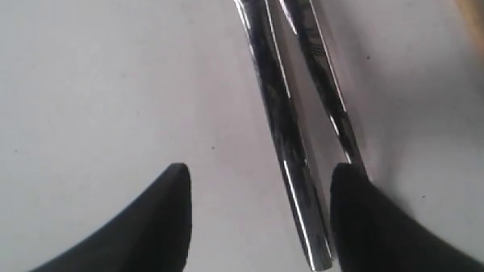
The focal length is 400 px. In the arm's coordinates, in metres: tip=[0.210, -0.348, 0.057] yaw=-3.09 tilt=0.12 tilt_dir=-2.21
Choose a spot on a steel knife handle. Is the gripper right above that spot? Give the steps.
Steel knife handle: at (270, 88)
Spot straight below the gripper: (256, 157)
Gap right in the image ≈ 0.005 m
Gap up in the image ≈ 0.026 m
Image right, in the arm's axes = (cos(yaw), sin(yaw)) = (cos(-3.09), sin(-3.09)) = (-0.999, -0.052)
Image up, in the arm's axes = (-sin(yaw), cos(yaw)) = (0.052, -0.999)
Move = gap right * image right + gap up * image up = 0.005 * (-0.999, -0.052) + 0.026 * (0.052, -0.999) = (-0.004, -0.026) m
New position = tip + move = (0.210, -0.348) + (-0.004, -0.026) = (0.206, -0.374) m
Distance to move = sqrt((-0.004)^2 + (-0.026)^2) = 0.026 m
Lined up (within 0.02 m)? 0.026 >= 0.02, so no
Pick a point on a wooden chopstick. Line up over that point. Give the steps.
Wooden chopstick: at (475, 15)
Spot straight below the gripper: (256, 157)
Gap right in the image ≈ 0.072 m
Gap up in the image ≈ 0.050 m
Image right, in the arm's axes = (cos(yaw), sin(yaw)) = (cos(-3.09), sin(-3.09)) = (-0.999, -0.052)
Image up, in the arm's axes = (-sin(yaw), cos(yaw)) = (0.052, -0.999)
Move = gap right * image right + gap up * image up = 0.072 * (-0.999, -0.052) + 0.050 * (0.052, -0.999) = (-0.069, -0.054) m
New position = tip + move = (0.210, -0.348) + (-0.069, -0.054) = (0.141, -0.402) m
Distance to move = sqrt((-0.069)^2 + (-0.054)^2) = 0.088 m
Lined up to begin with (within 0.02 m)? 0.088 >= 0.02, so no
